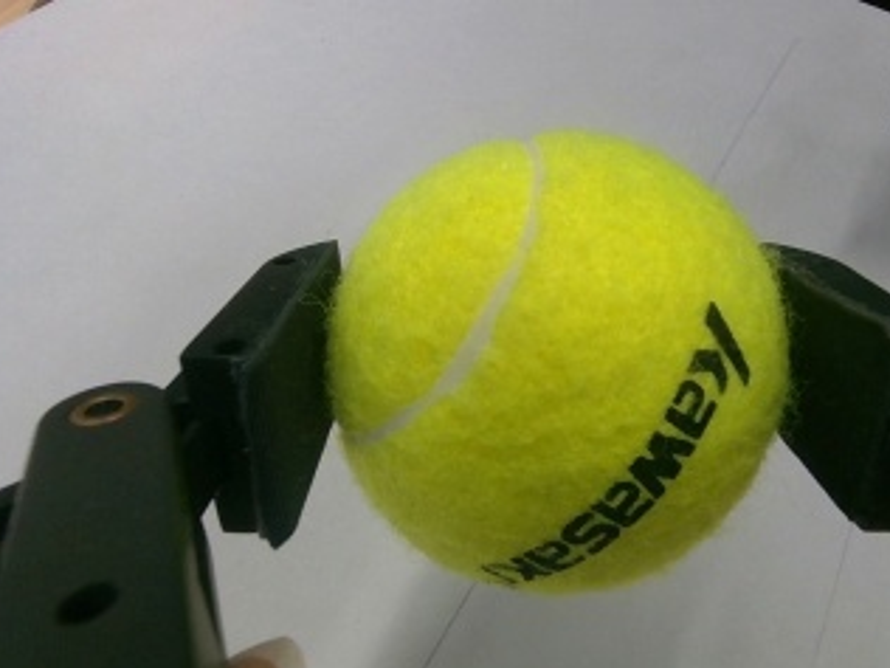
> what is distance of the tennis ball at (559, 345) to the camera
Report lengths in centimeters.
7.0 centimeters
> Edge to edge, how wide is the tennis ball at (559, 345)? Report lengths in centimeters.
6.3 centimeters
